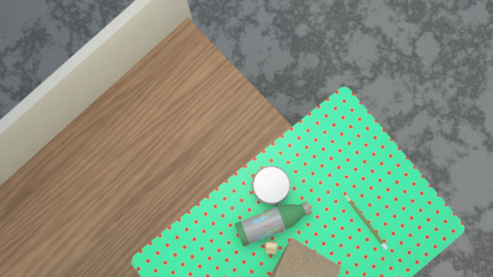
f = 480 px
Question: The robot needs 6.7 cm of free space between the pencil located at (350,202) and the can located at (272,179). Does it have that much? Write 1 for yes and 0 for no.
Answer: 1

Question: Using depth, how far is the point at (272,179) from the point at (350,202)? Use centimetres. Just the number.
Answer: 18.6

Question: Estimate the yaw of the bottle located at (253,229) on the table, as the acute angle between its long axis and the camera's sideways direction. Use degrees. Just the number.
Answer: 21

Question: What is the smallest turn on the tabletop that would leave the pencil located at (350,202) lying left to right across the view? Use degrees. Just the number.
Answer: 53

